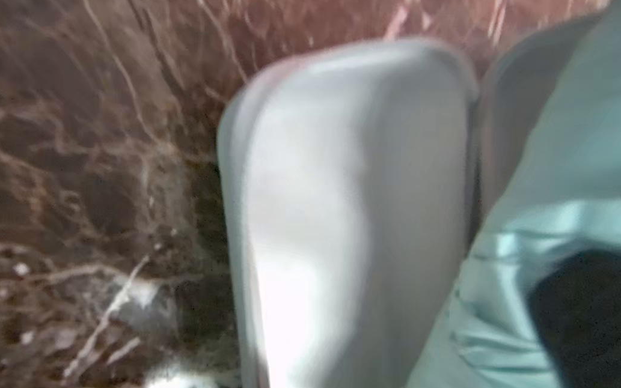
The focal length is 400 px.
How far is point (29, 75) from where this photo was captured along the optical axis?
0.228ft

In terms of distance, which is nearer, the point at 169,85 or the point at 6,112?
the point at 6,112

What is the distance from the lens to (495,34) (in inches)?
7.41

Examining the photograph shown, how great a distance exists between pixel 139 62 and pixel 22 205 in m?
0.038

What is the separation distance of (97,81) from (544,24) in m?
0.210

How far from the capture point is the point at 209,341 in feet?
0.348

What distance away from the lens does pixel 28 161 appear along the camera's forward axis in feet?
0.233

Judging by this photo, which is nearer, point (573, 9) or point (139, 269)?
point (139, 269)

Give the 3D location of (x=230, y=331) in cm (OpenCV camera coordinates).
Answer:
(-2.3, 3.6, 11.1)

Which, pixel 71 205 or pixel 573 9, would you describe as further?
pixel 573 9

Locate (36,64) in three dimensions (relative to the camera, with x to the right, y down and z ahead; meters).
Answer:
(-0.054, -0.024, 0.070)

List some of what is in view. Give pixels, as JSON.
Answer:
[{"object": "sleeve", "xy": [613, 164]}]

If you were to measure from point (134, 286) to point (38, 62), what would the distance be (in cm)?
5.1

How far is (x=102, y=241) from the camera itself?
8.3 centimetres

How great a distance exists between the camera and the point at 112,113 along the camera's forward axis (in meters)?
0.082

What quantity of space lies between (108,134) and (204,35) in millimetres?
33

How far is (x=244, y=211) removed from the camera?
0.103 meters

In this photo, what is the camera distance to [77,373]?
82mm
